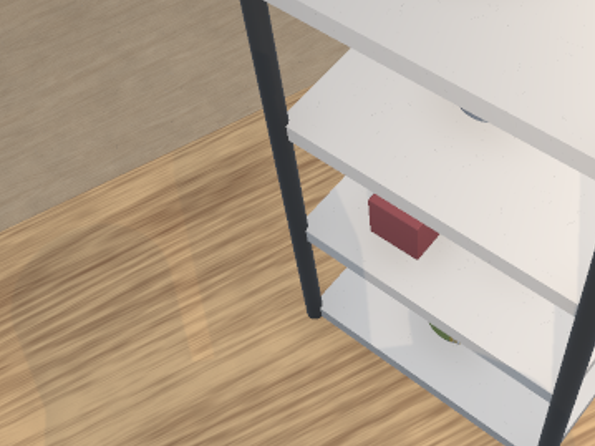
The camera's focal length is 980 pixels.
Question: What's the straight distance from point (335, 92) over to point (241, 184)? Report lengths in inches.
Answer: Roughly 13.9in.

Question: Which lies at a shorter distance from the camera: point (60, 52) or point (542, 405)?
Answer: Point (542, 405), it seems.

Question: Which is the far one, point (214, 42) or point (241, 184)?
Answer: Point (214, 42).

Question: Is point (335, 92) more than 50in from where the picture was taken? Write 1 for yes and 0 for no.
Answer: 0

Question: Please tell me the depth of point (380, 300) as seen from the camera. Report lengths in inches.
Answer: I'd estimate 37.2in.

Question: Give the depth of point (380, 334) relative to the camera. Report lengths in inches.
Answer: I'd estimate 36.5in.

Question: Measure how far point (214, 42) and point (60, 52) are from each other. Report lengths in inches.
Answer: About 14.8in, straight-line.

